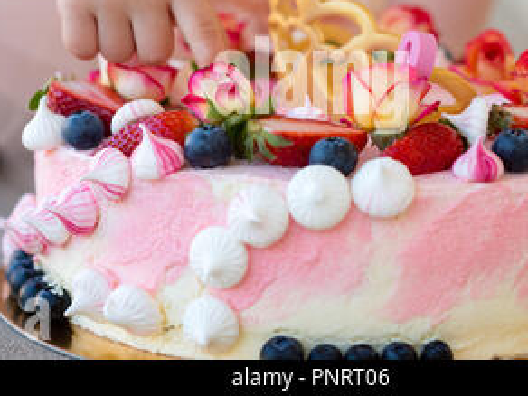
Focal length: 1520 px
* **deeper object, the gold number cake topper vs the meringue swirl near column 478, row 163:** The gold number cake topper
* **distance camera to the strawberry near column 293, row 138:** 20.4 inches
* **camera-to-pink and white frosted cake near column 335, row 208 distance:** 19.9 inches
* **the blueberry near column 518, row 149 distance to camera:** 20.7 inches
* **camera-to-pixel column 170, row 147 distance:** 20.6 inches
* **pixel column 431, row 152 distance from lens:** 20.7 inches
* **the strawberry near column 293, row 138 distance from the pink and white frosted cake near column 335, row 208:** 1.2 inches
